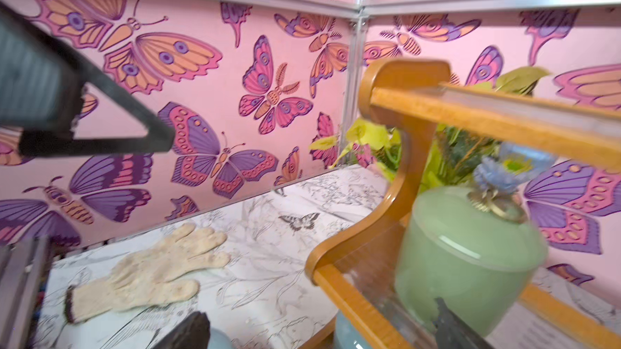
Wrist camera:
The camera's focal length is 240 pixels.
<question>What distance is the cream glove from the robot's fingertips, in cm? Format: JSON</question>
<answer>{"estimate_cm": 38.8}</answer>
